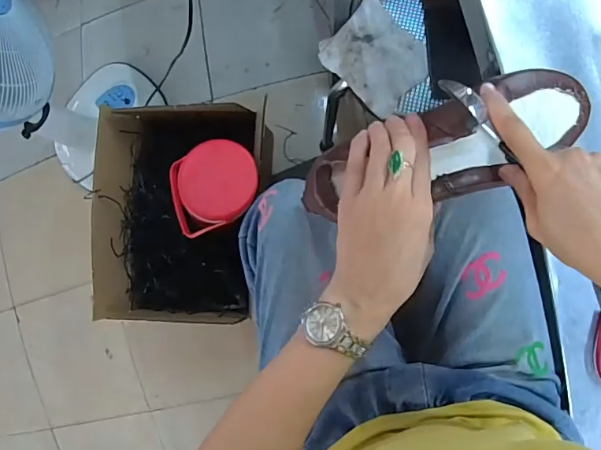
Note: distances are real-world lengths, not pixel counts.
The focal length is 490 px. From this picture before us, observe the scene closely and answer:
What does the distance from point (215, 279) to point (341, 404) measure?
654 mm

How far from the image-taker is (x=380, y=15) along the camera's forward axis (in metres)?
0.776

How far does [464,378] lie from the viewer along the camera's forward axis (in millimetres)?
435

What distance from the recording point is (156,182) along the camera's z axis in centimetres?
104.7

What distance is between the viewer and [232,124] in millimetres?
1000

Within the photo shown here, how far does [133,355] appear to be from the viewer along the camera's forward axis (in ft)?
4.249

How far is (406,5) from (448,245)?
49.5 centimetres

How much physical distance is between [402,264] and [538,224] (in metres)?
0.098

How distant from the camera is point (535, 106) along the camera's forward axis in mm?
367

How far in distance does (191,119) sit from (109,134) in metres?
0.183

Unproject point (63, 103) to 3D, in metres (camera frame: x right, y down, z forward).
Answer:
(-0.708, -0.364, 1.267)

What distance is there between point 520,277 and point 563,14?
330 mm

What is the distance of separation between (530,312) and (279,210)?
0.295m

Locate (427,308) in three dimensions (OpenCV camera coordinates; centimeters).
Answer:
(14.4, 9.6, 53.3)

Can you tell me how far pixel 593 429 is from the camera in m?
0.465

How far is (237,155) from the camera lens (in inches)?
31.97

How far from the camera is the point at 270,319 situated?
20.76 inches

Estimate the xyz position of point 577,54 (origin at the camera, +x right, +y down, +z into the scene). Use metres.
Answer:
(0.315, -0.216, 0.484)
